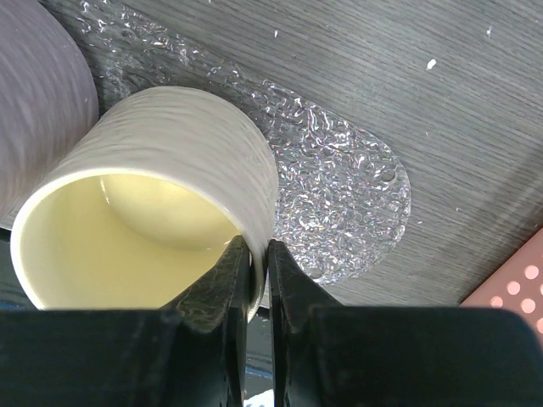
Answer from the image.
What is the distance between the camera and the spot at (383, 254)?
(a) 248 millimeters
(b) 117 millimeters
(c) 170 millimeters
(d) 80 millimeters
(a) 248 millimeters
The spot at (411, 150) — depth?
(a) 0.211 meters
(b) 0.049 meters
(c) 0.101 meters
(a) 0.211 meters
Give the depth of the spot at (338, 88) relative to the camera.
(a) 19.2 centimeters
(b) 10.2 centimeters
(a) 19.2 centimeters
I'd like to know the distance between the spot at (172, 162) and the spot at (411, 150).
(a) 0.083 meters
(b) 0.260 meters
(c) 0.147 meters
(c) 0.147 meters
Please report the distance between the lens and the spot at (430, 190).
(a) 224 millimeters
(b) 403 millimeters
(a) 224 millimeters
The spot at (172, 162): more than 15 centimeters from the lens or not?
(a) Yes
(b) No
(b) No
